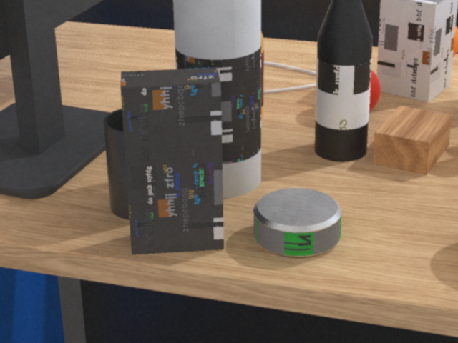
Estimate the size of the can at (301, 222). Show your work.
True span ≈ 8.3 cm
Edges: (253, 222), (340, 222)
Span in pixels = 340 - 253 = 87 px
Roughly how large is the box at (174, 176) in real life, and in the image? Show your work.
True span ≈ 17.7 cm
Edges: (170, 69), (178, 252)
Span in pixels = sqrt((178 - 170)^2 + (252 - 69)^2) = 183 px
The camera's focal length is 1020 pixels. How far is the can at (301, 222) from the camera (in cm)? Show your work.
Depth = focal length * true span / span in pixels = 1020 * 8.3 / 87 = 97.3 cm
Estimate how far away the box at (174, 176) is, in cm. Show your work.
Depth = focal length * true span / span in pixels = 1020 * 17.7 / 183 = 98.7 cm
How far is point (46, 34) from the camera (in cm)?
112.5
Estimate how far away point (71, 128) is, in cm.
121.7
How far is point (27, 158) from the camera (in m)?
1.144
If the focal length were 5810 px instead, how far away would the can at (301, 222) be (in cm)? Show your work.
Depth = focal length * true span / span in pixels = 5810 * 8.3 / 87 = 554.3 cm
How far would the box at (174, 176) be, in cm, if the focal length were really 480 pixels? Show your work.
Depth = focal length * true span / span in pixels = 480 * 17.7 / 183 = 46.4 cm
